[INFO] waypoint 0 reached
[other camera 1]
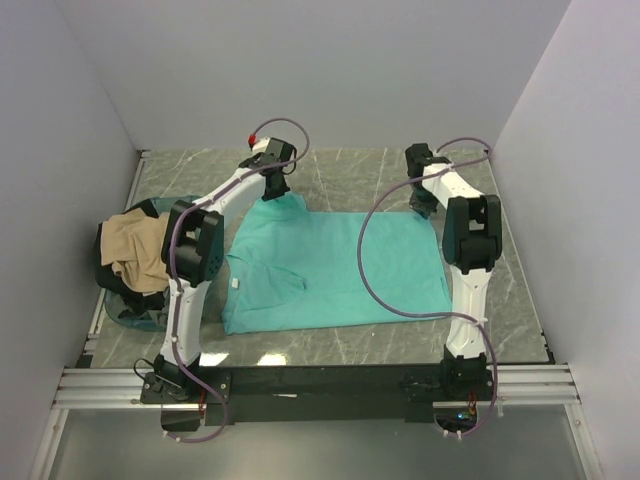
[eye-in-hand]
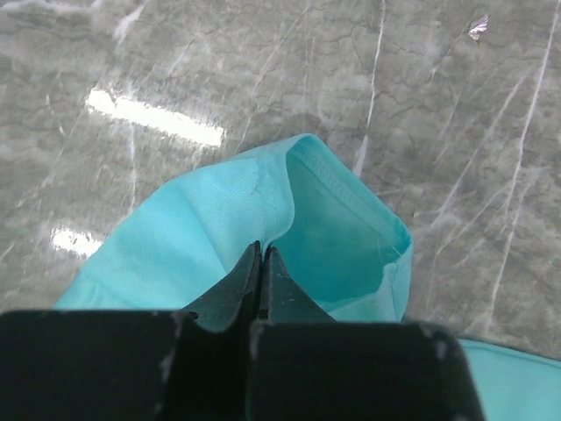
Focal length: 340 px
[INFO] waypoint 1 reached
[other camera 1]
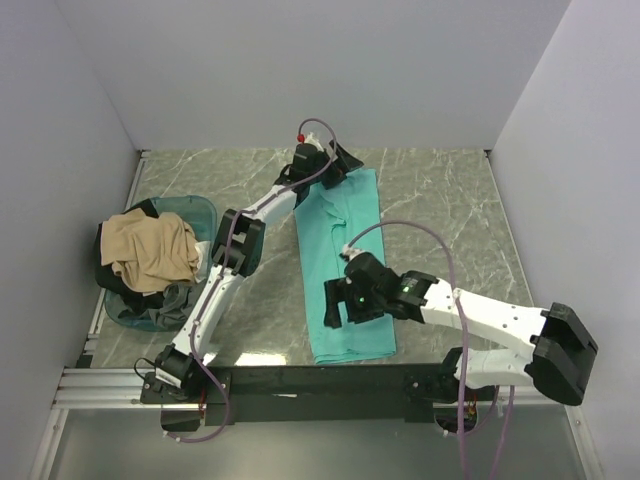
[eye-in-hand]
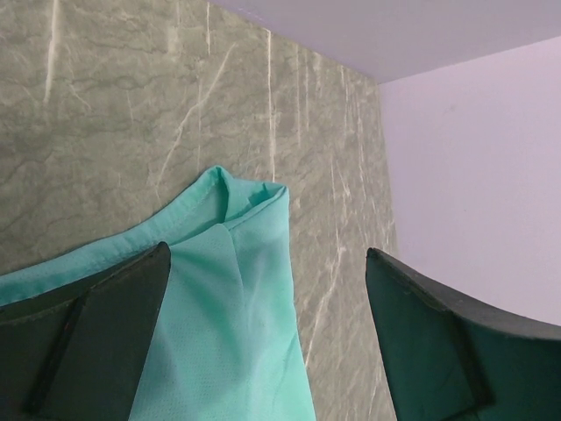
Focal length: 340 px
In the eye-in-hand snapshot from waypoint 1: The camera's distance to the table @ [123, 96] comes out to 143 mm.
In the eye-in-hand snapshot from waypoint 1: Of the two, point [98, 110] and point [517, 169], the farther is point [517, 169].
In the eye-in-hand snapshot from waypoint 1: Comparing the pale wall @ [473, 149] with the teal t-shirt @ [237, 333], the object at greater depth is the pale wall.
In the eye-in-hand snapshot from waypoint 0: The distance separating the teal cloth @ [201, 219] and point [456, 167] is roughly 151 mm.
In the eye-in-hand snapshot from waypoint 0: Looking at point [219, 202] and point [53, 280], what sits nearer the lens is point [219, 202].
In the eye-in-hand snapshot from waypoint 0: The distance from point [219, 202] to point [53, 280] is 112 mm.
